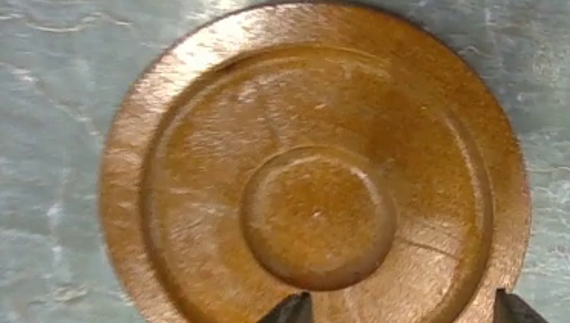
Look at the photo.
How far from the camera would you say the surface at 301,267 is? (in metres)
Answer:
Maybe 0.180 metres.
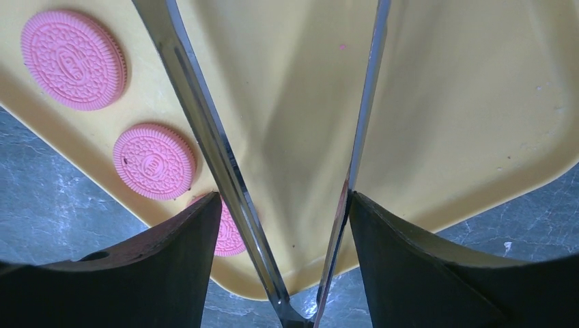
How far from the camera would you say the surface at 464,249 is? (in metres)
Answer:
Maybe 0.080 metres.
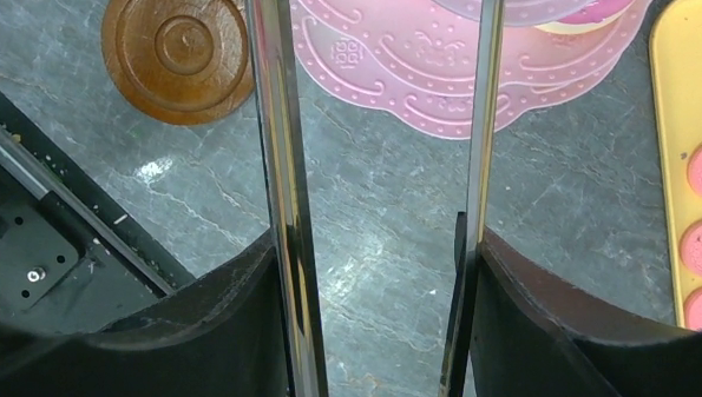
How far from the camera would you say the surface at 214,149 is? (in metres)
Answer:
Maybe 0.372 metres.
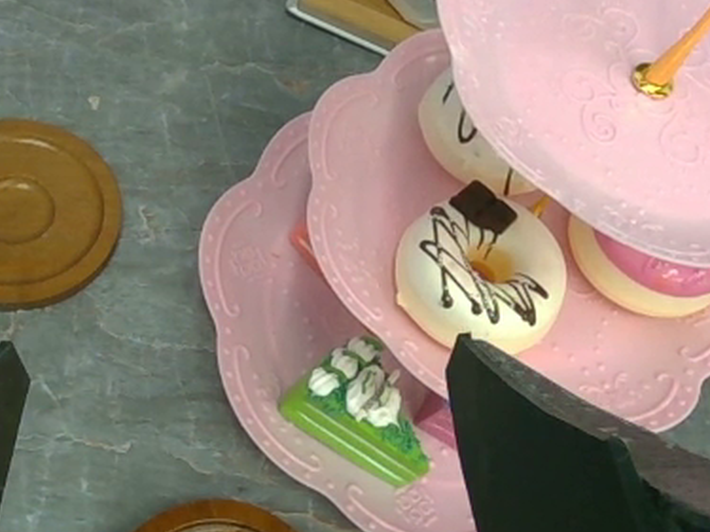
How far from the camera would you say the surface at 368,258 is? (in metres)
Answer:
Maybe 0.340 metres.
